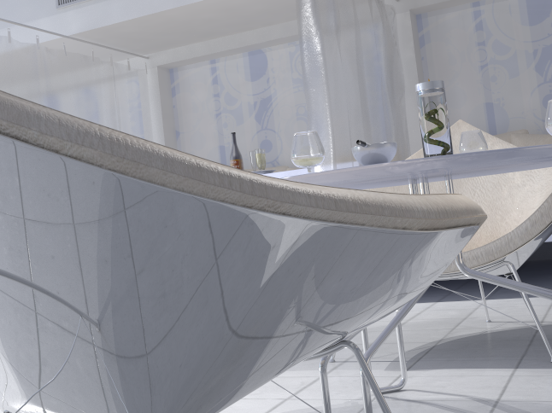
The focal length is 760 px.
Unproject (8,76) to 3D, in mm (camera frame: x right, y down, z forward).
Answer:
(-1774, -862, 4908)

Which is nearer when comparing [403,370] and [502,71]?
[403,370]

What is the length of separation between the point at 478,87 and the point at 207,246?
16.7 feet

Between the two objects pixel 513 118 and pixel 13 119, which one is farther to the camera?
pixel 513 118

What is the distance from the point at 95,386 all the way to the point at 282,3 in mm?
4819

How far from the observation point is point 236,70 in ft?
20.8

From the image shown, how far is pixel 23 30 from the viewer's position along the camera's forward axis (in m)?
5.74

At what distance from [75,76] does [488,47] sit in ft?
9.94

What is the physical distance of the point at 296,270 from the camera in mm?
818

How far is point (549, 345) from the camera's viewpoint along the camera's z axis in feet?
6.94

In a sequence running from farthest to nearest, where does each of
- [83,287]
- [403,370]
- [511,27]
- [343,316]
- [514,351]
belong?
[511,27] → [514,351] → [403,370] → [343,316] → [83,287]

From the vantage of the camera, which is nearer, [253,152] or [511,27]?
[253,152]

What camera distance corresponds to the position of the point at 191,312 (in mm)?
812

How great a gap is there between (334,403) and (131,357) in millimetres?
1128

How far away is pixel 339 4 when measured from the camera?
14.1 ft

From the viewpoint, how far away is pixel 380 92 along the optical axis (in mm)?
4750

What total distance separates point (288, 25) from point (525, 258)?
13.0 ft

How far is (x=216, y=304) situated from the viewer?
0.81 metres

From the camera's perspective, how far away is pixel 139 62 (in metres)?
6.50

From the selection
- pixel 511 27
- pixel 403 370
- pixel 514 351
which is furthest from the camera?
pixel 511 27

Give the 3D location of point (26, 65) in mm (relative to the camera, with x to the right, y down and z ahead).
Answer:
(-1707, -968, 5083)

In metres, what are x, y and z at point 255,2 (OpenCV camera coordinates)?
(-0.14, -1.44, 5.28)

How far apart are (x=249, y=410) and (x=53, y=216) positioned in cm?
125
